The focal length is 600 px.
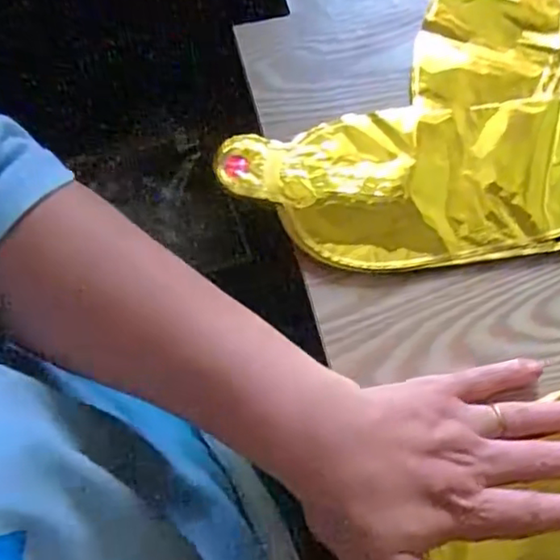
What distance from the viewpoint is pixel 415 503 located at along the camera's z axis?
0.267 m

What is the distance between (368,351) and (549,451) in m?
0.107

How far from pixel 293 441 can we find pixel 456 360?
0.112m

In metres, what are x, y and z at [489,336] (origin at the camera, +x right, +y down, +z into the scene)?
(0.121, 0.033, 0.332)

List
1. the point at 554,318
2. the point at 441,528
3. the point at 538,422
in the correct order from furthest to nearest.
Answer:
the point at 554,318
the point at 538,422
the point at 441,528

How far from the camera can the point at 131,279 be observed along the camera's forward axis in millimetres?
289

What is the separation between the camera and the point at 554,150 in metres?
0.368

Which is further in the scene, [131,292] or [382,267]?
[382,267]

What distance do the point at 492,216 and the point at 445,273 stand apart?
49 mm

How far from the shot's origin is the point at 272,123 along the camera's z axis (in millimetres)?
399

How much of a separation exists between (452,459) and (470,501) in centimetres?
2.0

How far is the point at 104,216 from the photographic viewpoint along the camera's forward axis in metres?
0.296

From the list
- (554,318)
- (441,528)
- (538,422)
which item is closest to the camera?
(441,528)

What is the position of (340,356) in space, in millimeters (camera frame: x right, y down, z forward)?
(35, 43, 335)

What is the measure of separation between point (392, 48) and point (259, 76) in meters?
0.095

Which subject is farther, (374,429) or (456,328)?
(456,328)

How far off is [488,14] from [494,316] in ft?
0.748

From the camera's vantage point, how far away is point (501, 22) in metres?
0.411

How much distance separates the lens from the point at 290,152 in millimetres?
369

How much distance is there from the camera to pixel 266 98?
1.333 feet

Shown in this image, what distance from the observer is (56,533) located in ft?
0.747

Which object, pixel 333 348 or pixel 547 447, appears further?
pixel 333 348

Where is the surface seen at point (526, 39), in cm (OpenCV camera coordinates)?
(17.3, -16.8, 40.1)
